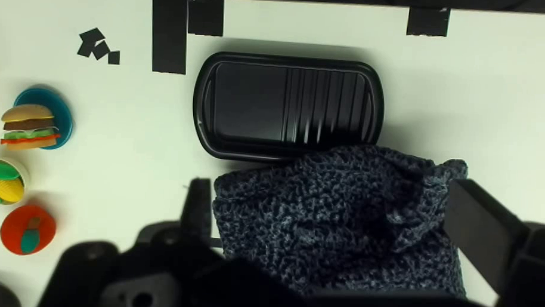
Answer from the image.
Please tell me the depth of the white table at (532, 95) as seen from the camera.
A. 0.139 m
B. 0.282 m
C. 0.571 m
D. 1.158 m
C. 0.571 m
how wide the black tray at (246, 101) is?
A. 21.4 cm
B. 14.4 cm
B. 14.4 cm
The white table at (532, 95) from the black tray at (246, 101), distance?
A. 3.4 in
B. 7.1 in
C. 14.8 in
C. 14.8 in
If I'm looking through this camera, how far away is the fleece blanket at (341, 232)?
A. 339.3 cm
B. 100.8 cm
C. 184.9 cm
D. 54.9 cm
D. 54.9 cm
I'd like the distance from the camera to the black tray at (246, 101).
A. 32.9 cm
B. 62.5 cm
B. 62.5 cm
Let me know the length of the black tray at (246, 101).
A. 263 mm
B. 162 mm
A. 263 mm
